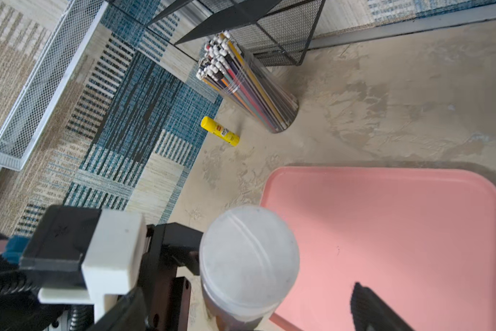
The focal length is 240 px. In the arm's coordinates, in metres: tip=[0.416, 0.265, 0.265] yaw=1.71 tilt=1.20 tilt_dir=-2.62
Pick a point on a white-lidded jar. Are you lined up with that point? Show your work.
White-lidded jar: pixel (249, 250)
Going straight down, the gripper lands at: (418, 328)
Gap right in the image: about -0.016 m
Gap up in the image: about 0.025 m
Image right, in the arm's axes = (cos(yaw), sin(yaw)) = (cos(1.71), sin(1.71)) = (-0.139, 0.990)
Image up, in the arm's axes = (-sin(yaw), cos(yaw)) = (-0.990, -0.139)
Move = gap right * image right + gap up * image up = -0.016 * (-0.139, 0.990) + 0.025 * (-0.990, -0.139) = (-0.023, -0.019) m
Target = tip + move = (0.416, 0.265) + (-0.023, -0.019) = (0.393, 0.246) m
Length of the move = sqrt((-0.023)^2 + (-0.019)^2) = 0.030 m
Lined up (within 0.02 m)? 0.030 >= 0.02, so no
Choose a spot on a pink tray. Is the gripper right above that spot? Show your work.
Pink tray: pixel (403, 230)
Going straight down, the gripper lands at: (418, 328)
Gap right in the image: about 0.015 m, ignoring height (the point only appears left of the landing spot because of the viewpoint)
Gap up in the image: about 0.089 m
Image right, in the arm's axes = (cos(yaw), sin(yaw)) = (cos(1.71), sin(1.71)) = (-0.139, 0.990)
Image up, in the arm's axes = (-sin(yaw), cos(yaw)) = (-0.990, -0.139)
Move = gap right * image right + gap up * image up = 0.015 * (-0.139, 0.990) + 0.089 * (-0.990, -0.139) = (-0.090, 0.002) m
Target = tip + move = (0.416, 0.265) + (-0.090, 0.002) = (0.326, 0.267) m
Length of the move = sqrt((-0.090)^2 + 0.002^2) = 0.090 m
Lined up (within 0.02 m)? 0.090 >= 0.02, so no
